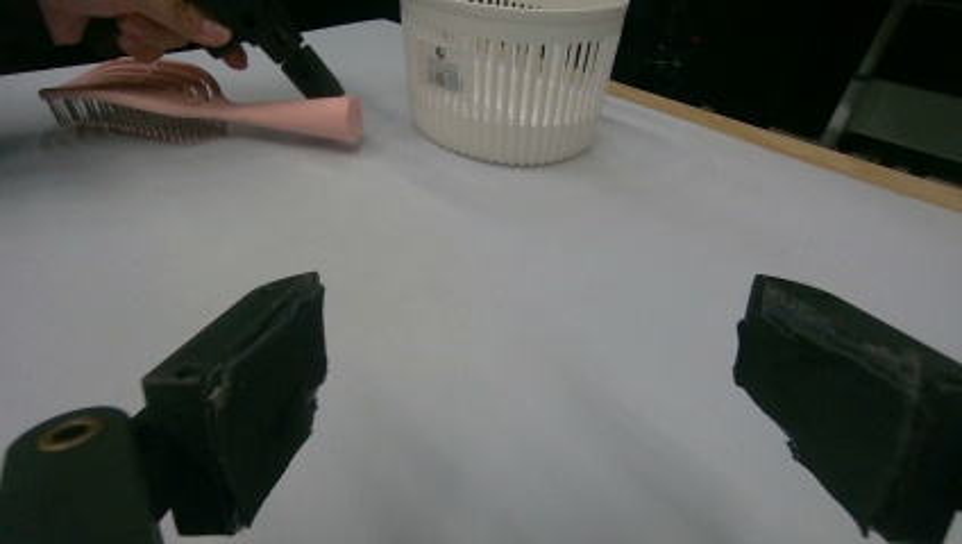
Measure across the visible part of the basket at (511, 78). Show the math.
Real span ≈ 13.9 cm
Edges: (407, 82), (606, 82)
Apparent span = 606 - 407 = 199 px
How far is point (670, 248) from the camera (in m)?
0.277
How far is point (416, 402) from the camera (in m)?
0.189
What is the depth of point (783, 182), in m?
0.344
